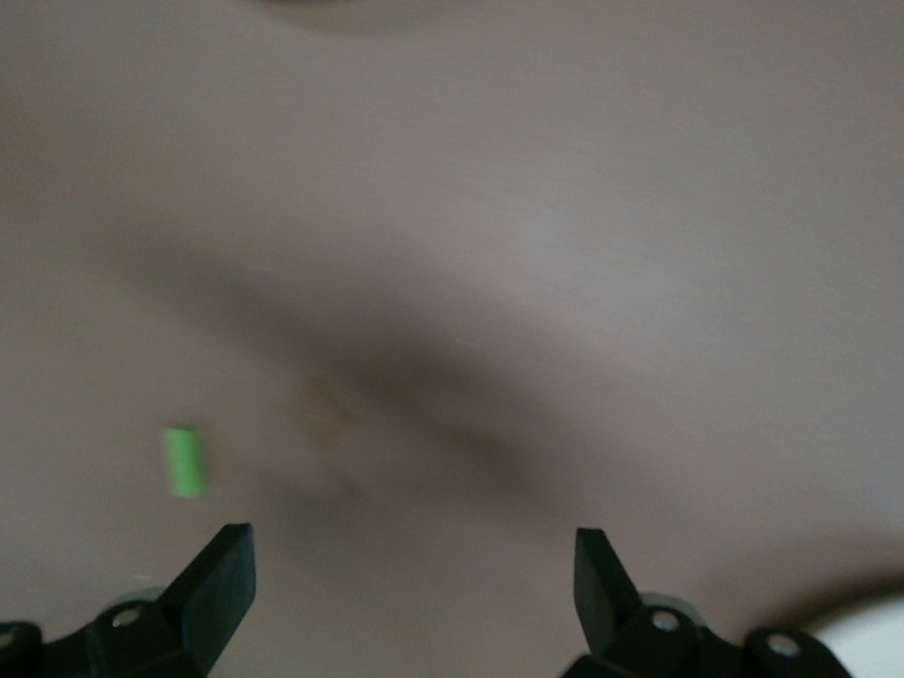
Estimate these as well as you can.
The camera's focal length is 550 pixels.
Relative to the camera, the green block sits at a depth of 246 mm.
